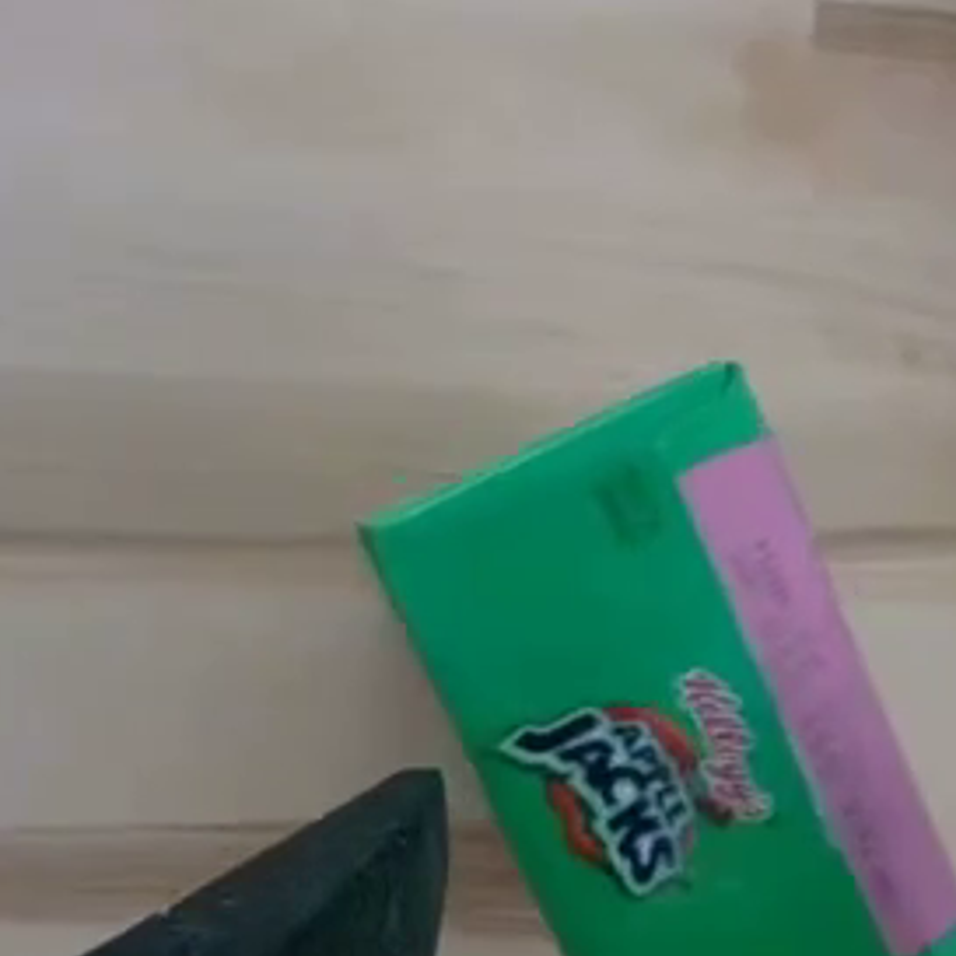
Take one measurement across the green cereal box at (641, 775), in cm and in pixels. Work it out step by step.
Physical size ≈ 3.9 cm
Endpoints: (510, 839), (863, 669)
Size in pixels = √((863 - 510)² + (839 - 669)²) = 392 px
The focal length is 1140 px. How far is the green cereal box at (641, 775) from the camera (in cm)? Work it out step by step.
Depth = focal length · physical size / size in pixels = 1140 · 3.9 / 392 = 11.3 cm
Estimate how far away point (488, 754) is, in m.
0.111
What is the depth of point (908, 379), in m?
0.251
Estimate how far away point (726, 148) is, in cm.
24.2
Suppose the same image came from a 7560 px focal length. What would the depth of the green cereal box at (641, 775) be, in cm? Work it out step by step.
Depth = focal length · physical size / size in pixels = 7560 · 3.9 / 392 = 75.2 cm
